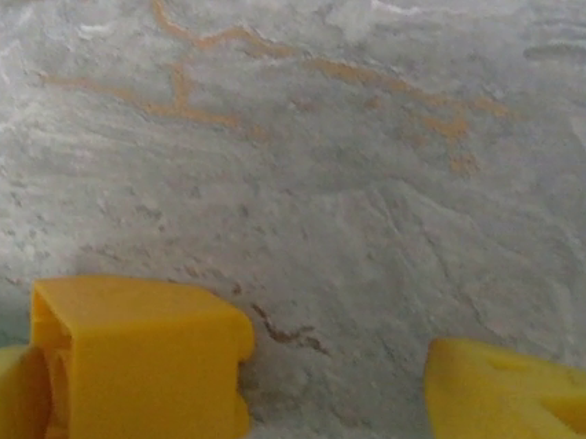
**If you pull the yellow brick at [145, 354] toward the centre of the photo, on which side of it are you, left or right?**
Right

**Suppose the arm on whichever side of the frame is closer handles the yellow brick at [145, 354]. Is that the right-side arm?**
No

